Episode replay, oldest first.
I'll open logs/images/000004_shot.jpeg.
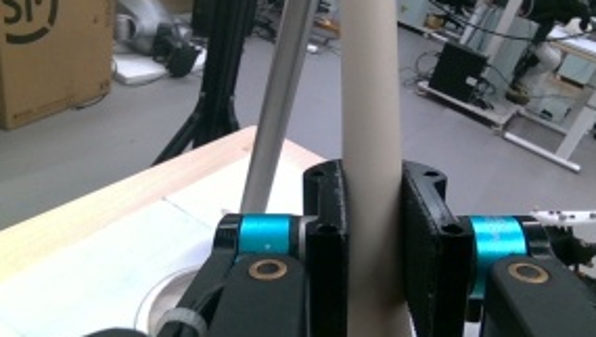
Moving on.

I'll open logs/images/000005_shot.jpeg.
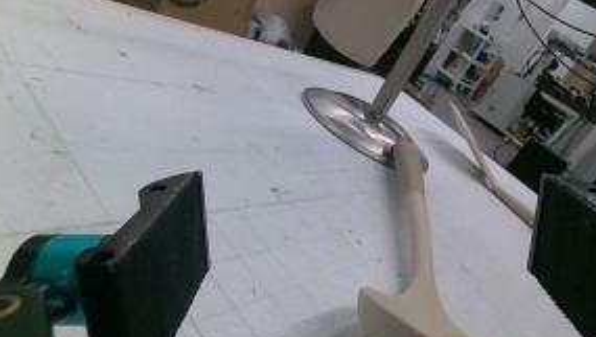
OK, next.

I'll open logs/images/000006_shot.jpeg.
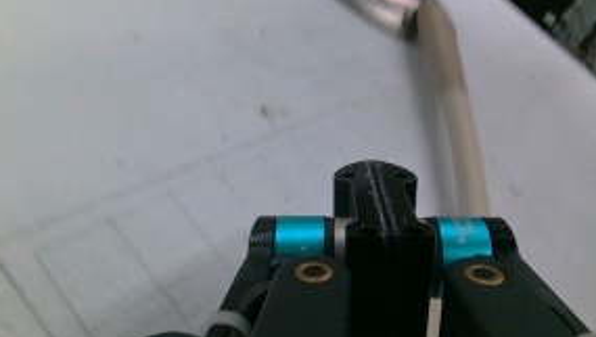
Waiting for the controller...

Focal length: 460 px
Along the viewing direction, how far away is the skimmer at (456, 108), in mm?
Depth: 227mm.
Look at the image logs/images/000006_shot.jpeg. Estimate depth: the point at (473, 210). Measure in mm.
About 185mm.
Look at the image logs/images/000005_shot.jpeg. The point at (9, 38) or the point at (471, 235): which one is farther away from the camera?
The point at (471, 235), I'd say.
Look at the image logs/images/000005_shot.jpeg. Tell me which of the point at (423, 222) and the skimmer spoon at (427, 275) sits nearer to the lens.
The nearer one is the skimmer spoon at (427, 275).
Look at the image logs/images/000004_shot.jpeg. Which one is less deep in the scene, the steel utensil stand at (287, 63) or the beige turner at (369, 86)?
I'd say the beige turner.
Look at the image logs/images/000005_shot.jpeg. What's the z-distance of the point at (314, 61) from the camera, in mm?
Roughly 611mm.
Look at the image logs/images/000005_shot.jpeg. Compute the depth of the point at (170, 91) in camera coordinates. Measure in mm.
Roughly 317mm from the viewpoint.
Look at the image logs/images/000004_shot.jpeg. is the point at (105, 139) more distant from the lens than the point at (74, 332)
Yes
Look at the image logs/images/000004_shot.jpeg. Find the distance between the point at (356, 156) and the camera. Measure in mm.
It's about 96mm away.
